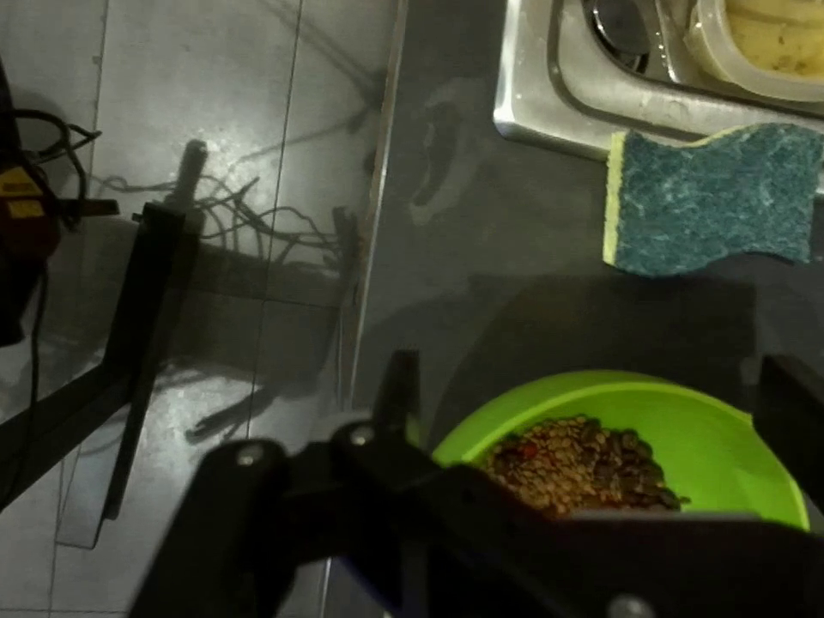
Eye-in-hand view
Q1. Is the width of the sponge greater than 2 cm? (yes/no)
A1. yes

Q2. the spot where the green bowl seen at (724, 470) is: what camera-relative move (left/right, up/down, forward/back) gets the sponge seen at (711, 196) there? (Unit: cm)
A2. 0.2 cm right / 13.3 cm down / 1.0 cm back

